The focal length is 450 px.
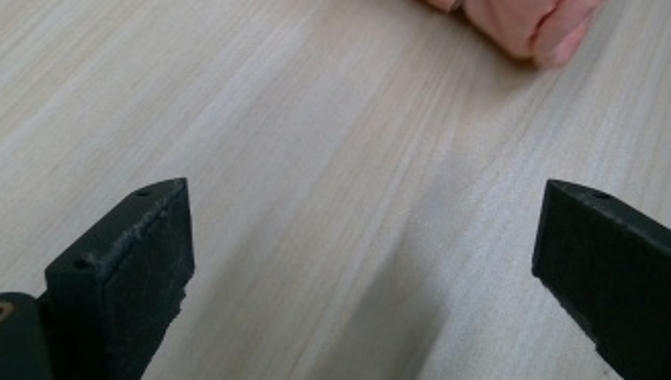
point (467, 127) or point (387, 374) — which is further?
point (467, 127)

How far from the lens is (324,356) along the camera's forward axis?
0.390ft

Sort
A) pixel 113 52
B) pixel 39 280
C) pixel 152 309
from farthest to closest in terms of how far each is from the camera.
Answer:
pixel 113 52
pixel 39 280
pixel 152 309

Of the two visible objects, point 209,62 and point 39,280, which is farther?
point 209,62

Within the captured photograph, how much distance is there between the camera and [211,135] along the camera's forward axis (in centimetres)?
13.4

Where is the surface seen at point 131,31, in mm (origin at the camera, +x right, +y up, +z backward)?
(-66, 52, -141)

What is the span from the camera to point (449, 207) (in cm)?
13.8

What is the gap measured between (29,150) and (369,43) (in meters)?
0.111

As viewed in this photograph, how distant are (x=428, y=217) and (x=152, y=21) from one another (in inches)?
4.32

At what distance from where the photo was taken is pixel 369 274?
12.7 cm

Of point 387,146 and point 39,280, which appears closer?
point 39,280

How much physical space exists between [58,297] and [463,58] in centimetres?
14.1

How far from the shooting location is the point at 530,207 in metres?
0.142

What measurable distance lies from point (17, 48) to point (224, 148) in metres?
0.073

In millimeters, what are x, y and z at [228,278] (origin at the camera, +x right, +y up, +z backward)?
(-29, -24, -121)

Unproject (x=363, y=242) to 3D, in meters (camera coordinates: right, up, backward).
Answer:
(0.008, -0.015, -0.130)

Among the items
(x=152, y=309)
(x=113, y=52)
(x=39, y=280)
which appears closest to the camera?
(x=152, y=309)

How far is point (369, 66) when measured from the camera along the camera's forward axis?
0.491 feet

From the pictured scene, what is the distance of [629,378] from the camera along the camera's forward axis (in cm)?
7.3

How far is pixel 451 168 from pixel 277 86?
6.2 centimetres

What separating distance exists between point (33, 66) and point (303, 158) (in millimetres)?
88

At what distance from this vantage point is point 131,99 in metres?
0.134

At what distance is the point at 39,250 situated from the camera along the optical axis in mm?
117
